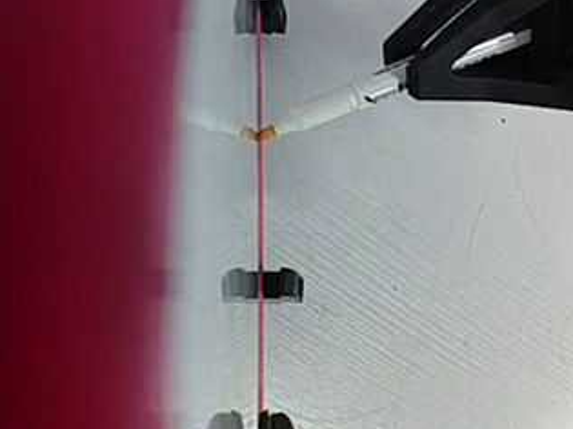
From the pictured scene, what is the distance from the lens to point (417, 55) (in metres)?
0.197

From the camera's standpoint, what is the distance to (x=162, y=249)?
0.952ft

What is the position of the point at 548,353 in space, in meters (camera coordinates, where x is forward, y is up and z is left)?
(0.395, -0.099, -0.179)

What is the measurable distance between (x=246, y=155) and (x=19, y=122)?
0.391 feet

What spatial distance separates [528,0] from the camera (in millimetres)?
190

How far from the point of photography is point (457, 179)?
39.8 cm

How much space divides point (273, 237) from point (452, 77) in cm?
14.8

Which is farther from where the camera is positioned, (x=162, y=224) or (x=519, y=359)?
(x=519, y=359)

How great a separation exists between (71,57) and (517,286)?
311 mm

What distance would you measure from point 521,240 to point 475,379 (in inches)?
4.23

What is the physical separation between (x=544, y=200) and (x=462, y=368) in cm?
15.5

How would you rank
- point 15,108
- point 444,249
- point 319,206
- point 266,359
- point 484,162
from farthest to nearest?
point 484,162 > point 444,249 > point 319,206 > point 266,359 > point 15,108

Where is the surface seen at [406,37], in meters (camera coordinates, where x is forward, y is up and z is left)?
(0.202, 0.059, -0.041)

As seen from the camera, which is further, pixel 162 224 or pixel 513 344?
pixel 513 344

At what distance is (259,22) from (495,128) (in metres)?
0.195

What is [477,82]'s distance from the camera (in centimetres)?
20.5

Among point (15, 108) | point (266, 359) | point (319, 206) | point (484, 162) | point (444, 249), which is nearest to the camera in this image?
point (15, 108)

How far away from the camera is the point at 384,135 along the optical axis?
0.377 metres

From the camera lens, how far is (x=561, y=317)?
410 mm

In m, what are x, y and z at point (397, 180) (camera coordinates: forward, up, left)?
(0.372, 0.020, -0.067)

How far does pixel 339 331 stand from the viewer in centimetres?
32.3

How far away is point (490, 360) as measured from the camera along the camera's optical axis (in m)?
0.367

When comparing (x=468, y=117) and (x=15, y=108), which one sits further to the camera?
(x=468, y=117)
